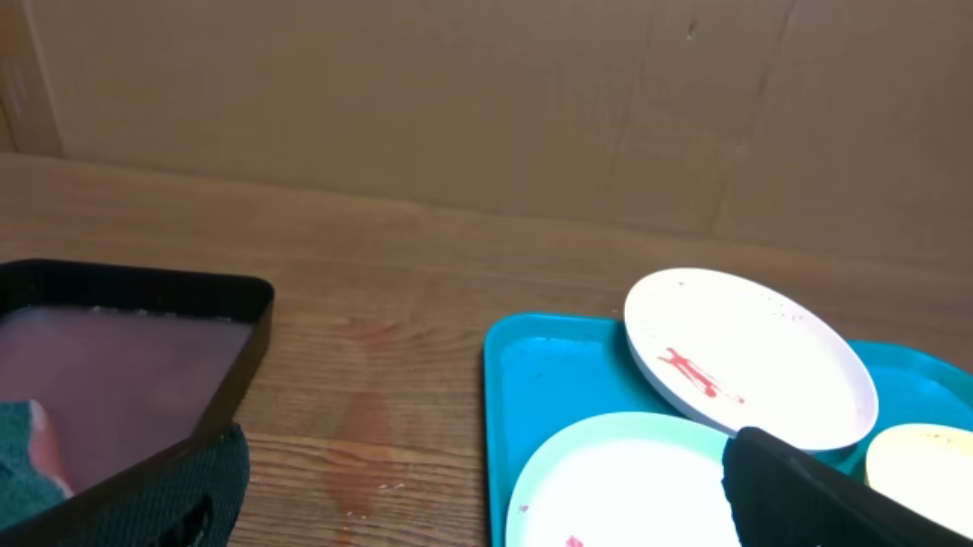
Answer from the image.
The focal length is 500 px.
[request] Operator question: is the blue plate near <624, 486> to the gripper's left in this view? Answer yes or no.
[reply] no
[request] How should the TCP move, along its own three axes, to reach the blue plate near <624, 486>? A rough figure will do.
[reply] 8 centimetres to the right; 16 centimetres down; 13 centimetres forward
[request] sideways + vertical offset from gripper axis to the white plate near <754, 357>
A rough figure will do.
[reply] 22 centimetres to the right; 17 centimetres down
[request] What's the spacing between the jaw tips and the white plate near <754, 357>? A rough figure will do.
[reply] ~38 centimetres
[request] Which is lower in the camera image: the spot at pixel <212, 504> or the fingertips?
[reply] the spot at pixel <212, 504>
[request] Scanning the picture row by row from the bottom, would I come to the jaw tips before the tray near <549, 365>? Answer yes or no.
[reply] yes
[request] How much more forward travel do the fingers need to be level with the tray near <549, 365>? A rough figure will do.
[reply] ~23 centimetres
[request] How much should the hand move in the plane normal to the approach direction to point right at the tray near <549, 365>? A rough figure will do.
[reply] 5 centimetres to the right; 15 centimetres down
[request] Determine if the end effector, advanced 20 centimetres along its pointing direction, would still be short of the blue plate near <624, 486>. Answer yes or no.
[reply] no
